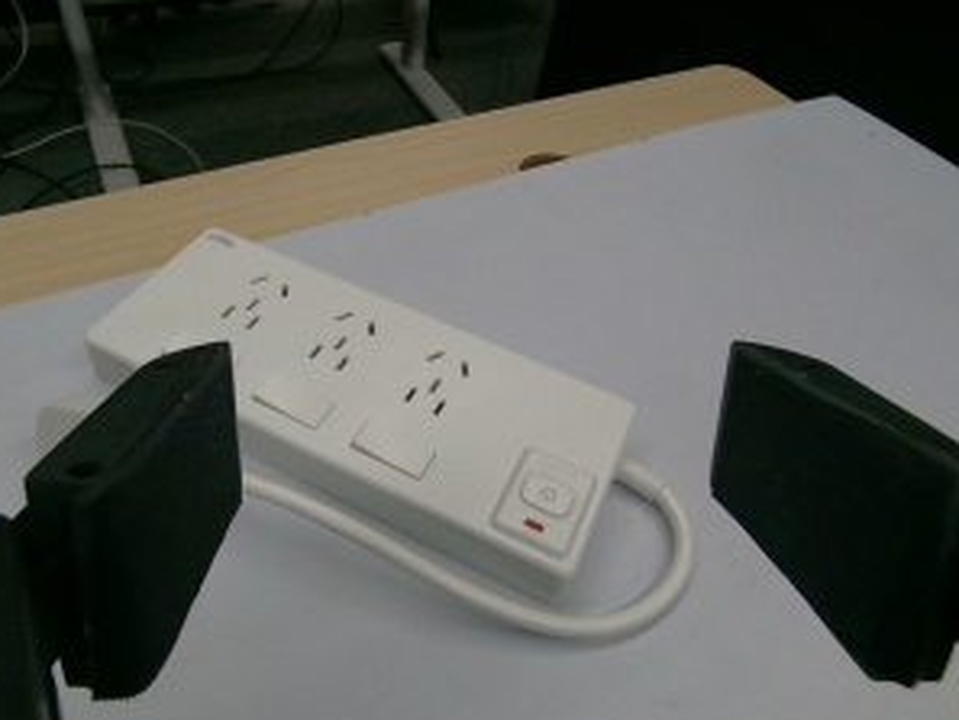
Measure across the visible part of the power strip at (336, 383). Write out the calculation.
Real size ~ 21.1 cm
Endpoints: (141, 290), (599, 508)
Size in pixels = sqrt((599 - 141)**2 + (508 - 290)**2) = 507 px
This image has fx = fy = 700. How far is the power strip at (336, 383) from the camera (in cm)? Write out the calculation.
Distance = focal length * real size / size in pixels = 700 * 21.1 / 507 = 29.1 cm
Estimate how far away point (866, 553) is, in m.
0.078
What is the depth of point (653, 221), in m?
0.402
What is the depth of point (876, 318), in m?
0.367
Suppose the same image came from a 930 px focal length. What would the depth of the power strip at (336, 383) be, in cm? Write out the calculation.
Distance = focal length * real size / size in pixels = 930 * 21.1 / 507 = 38.7 cm
